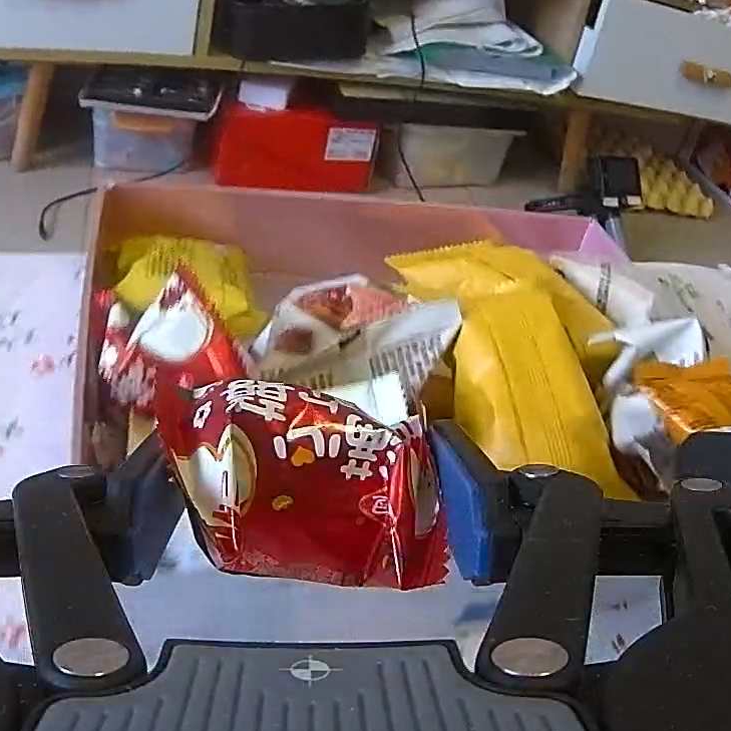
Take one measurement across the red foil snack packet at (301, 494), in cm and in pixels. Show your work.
True size: about 3.4 cm
Endpoints: (292, 578), (314, 391)
Size in pixels = sqrt((314 - 292)^2 + (578 - 391)^2) = 188 px
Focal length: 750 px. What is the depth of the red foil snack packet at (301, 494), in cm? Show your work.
Depth = focal length * true size / size in pixels = 750 * 3.4 / 188 = 13.6 cm
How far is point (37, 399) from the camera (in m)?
0.27
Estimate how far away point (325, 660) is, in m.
0.06
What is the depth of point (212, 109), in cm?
100.3
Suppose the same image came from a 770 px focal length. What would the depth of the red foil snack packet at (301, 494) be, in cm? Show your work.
Depth = focal length * true size / size in pixels = 770 * 3.4 / 188 = 13.9 cm
